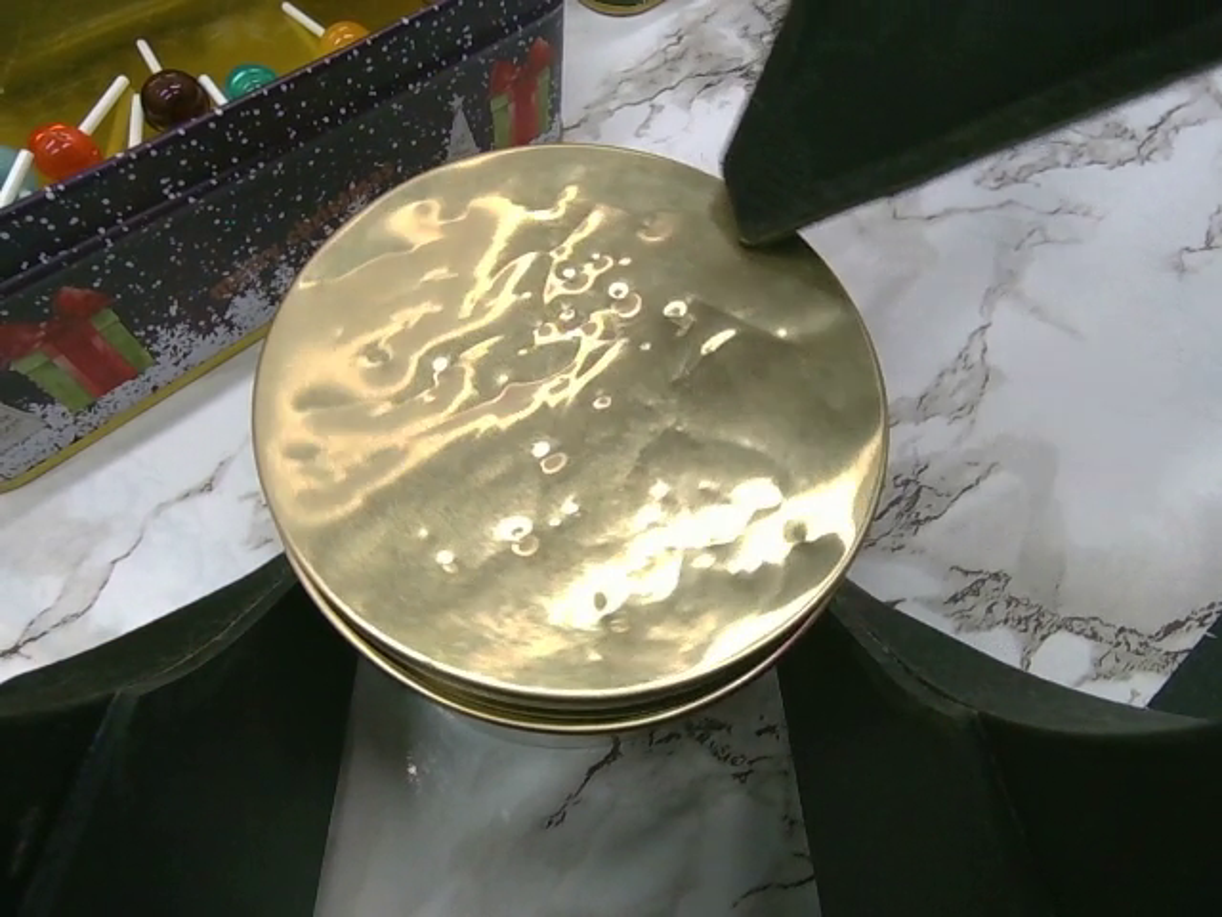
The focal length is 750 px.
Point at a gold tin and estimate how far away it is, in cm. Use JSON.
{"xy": [569, 430], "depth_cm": 9.3}
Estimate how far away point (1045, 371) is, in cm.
18.8
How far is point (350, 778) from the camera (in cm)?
11.7
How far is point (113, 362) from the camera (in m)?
0.147
